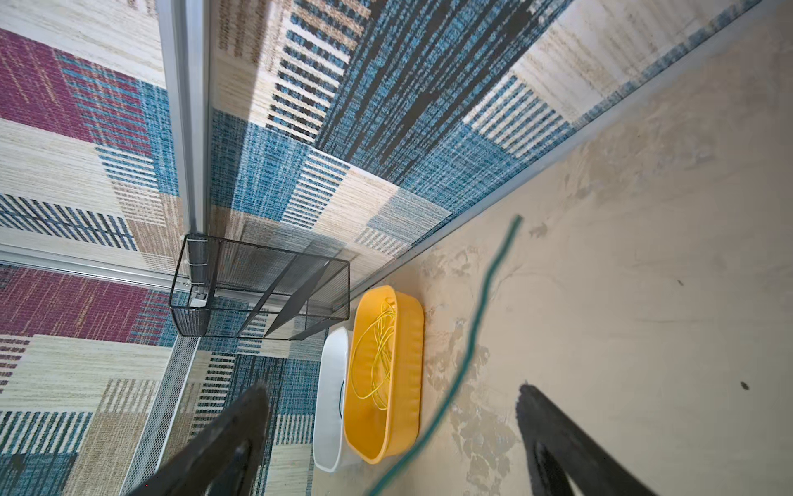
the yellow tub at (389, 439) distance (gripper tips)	35 cm
